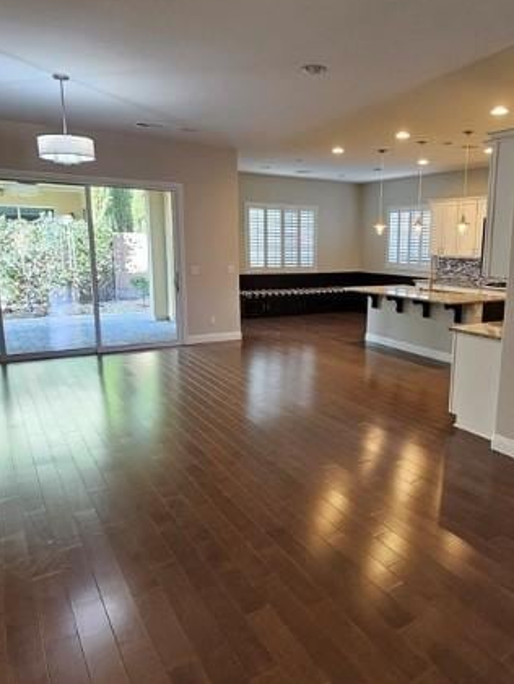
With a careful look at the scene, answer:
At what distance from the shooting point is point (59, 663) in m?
2.01

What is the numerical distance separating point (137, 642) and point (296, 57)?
154 inches

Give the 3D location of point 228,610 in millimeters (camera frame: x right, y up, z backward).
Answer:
(-102, -1154, -2198)

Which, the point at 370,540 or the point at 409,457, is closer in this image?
the point at 370,540

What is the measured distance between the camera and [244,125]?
6.25 m

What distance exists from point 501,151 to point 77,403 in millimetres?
4575

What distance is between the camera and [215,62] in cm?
407

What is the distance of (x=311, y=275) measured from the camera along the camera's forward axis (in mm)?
11857

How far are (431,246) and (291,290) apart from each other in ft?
10.6

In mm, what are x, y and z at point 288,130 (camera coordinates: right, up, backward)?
(463, 2752, -6472)

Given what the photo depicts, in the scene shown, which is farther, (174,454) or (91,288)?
(91,288)

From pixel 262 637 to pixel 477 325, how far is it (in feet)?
10.3

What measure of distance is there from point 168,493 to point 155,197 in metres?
5.66

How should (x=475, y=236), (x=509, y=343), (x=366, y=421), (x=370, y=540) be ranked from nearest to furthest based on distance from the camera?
(x=370, y=540) → (x=509, y=343) → (x=366, y=421) → (x=475, y=236)

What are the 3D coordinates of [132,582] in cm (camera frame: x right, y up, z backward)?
(-55, -112, -245)

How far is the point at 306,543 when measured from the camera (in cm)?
262

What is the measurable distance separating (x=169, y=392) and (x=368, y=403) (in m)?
2.06

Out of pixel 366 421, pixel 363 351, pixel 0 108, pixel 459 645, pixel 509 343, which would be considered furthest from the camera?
pixel 363 351

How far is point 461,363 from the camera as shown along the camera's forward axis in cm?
405

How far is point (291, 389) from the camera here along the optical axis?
5.40 metres

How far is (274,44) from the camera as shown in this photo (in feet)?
11.9

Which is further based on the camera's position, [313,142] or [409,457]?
[313,142]

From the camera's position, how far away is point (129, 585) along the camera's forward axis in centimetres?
243
